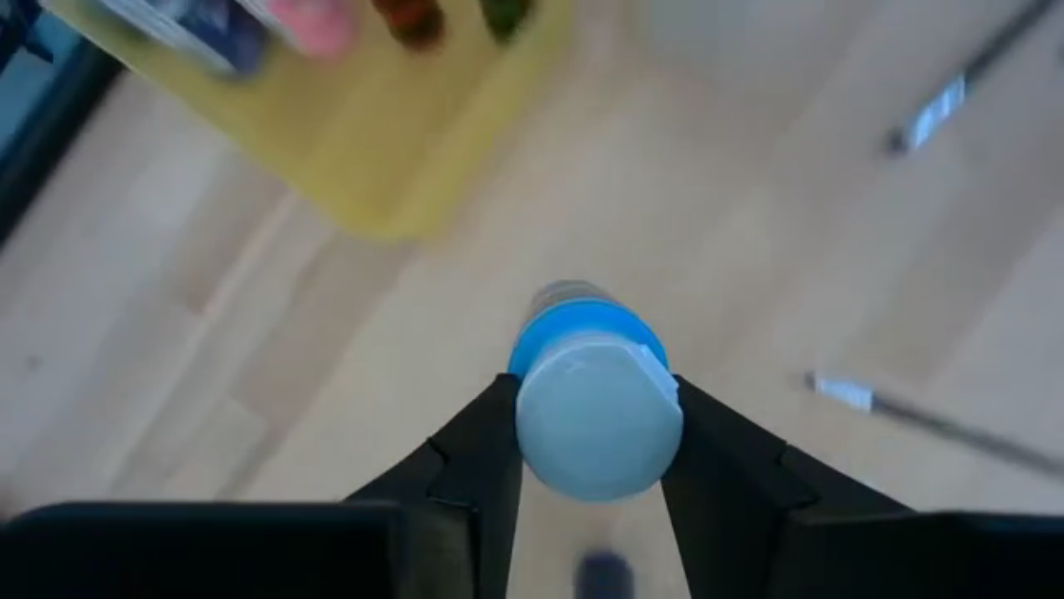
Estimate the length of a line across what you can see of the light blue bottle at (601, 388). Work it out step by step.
Real size: about 2.6 cm
Endpoints: (515, 400), (673, 378)
Apparent size = sqrt((673 - 515)^2 + (400 - 378)^2) = 160 px
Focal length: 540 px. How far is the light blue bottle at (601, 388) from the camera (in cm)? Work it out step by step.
Depth = focal length * real size / apparent size = 540 * 2.6 / 160 = 8.8 cm
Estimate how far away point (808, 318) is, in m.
0.302
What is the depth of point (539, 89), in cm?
32.6
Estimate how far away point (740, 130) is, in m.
0.311
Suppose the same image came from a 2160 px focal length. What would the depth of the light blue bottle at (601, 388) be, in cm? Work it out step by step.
Depth = focal length * real size / apparent size = 2160 * 2.6 / 160 = 35.1 cm
